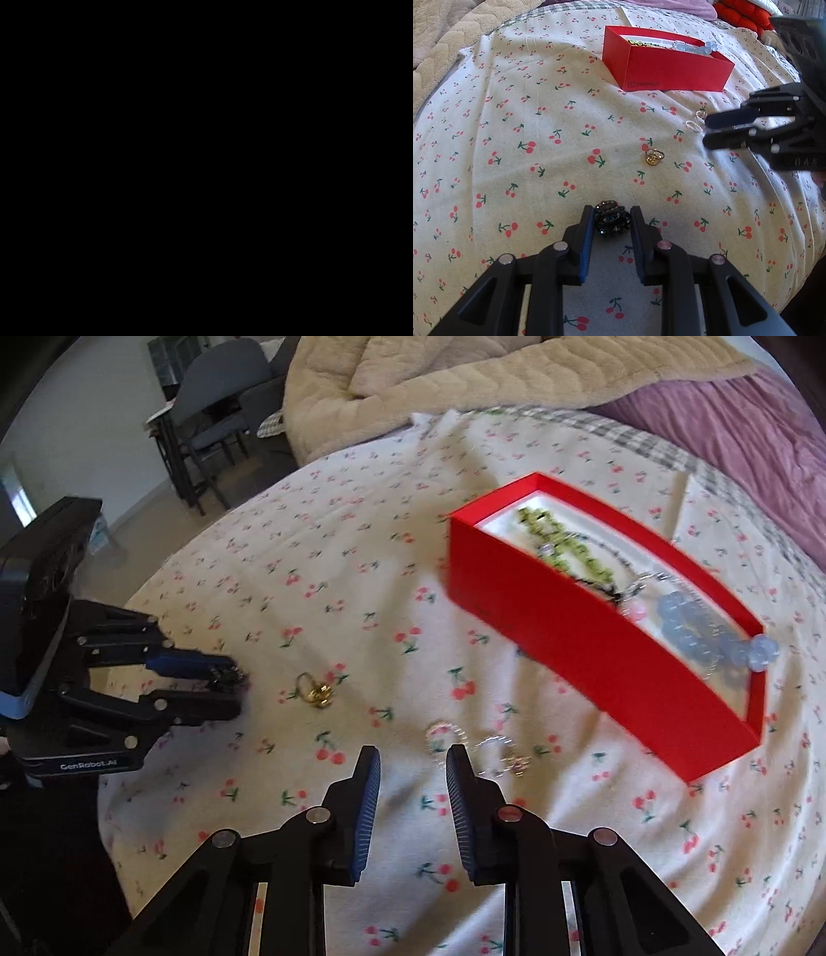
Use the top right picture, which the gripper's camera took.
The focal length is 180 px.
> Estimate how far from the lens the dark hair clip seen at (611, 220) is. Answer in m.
Around 0.112 metres.
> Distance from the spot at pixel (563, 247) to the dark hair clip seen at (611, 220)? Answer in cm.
I'd say 4.2 centimetres.
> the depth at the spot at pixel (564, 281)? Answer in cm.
Looks like 6.6 centimetres.
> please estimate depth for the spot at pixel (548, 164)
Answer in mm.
The spot at pixel (548, 164) sits about 143 millimetres away.
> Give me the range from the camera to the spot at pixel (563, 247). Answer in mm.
It's roughly 76 millimetres from the lens.
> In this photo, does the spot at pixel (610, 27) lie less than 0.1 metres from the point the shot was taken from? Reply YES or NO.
NO
